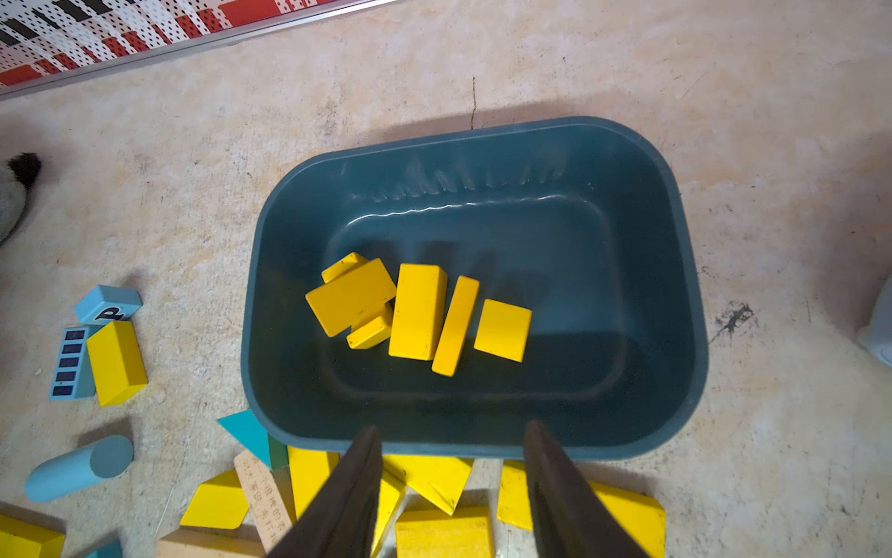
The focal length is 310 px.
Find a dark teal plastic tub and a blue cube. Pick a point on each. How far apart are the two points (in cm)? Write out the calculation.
Dark teal plastic tub: pixel (540, 208), depth ≈ 23.3 cm
Blue cube: pixel (109, 303), depth ≈ 26.5 cm
Gap in the image plane ≈ 36.4 cm
Depth gap = 26.5 - 23.3 = 3.2 cm
Total distance = √(gap in the image plane² + depth gap²) = √(36.4² + 3.2²) = 36.5 cm
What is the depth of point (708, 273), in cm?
20.7
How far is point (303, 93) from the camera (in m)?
0.31
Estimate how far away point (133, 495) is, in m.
0.25
